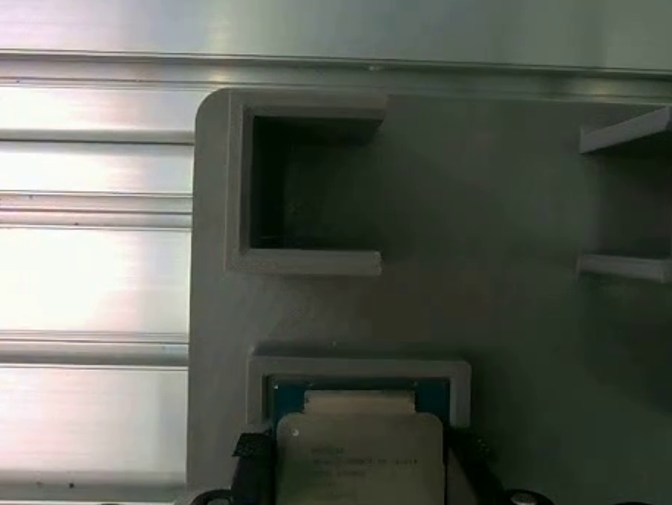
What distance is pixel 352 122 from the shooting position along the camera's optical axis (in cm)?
12.8

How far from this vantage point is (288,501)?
14.3 cm

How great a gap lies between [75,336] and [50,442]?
0.031 m

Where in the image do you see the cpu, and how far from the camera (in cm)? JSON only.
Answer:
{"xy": [359, 482], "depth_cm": 14.4}

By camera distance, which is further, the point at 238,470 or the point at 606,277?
the point at 606,277

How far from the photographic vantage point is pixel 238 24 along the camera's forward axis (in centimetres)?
16.2

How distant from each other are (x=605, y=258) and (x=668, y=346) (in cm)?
3.9

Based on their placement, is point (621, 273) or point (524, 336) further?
point (524, 336)

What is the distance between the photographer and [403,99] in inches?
6.27

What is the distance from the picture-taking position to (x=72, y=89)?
162mm

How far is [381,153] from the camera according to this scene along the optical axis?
16.0 centimetres

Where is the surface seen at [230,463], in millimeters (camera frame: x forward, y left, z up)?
(162, 29, -58)

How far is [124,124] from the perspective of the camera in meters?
0.163

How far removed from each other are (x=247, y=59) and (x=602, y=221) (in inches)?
4.33

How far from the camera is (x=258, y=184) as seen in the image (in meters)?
0.129

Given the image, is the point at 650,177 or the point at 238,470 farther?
the point at 650,177

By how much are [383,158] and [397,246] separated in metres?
0.025

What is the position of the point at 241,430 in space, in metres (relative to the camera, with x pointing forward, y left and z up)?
(0.161, 0.026, -0.049)
